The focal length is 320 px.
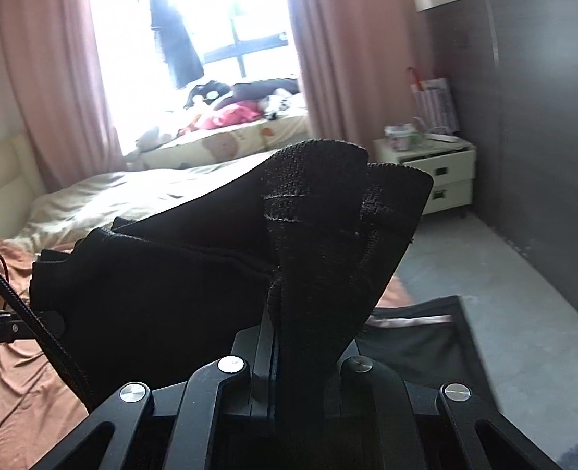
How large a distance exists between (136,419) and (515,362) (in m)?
1.090

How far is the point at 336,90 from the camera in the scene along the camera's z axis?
5.160ft

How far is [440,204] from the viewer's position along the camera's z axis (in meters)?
1.555

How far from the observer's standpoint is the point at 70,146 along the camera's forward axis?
1585 millimetres

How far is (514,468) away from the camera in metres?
0.049

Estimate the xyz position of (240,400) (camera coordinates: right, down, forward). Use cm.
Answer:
(-1.3, 4.3, 7.7)

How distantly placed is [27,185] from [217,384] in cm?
213.4

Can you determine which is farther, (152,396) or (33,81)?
(33,81)

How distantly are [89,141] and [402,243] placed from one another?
6.399ft

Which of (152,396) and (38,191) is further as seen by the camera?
(38,191)

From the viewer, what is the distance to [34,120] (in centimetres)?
144.6

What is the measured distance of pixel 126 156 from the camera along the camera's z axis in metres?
1.670

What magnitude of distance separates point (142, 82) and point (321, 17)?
1.071 meters

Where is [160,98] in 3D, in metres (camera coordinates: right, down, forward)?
(-0.781, -0.813, 1.778)

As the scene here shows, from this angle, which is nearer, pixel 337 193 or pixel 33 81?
pixel 337 193

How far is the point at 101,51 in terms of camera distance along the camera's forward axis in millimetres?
1400

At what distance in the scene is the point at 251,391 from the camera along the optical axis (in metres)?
0.081

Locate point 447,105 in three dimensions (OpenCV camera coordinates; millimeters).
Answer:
(817, -667, 1484)

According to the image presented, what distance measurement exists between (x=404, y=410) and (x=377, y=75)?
178.4 cm

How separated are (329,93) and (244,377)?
1683 mm

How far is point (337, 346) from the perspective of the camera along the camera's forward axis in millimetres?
91
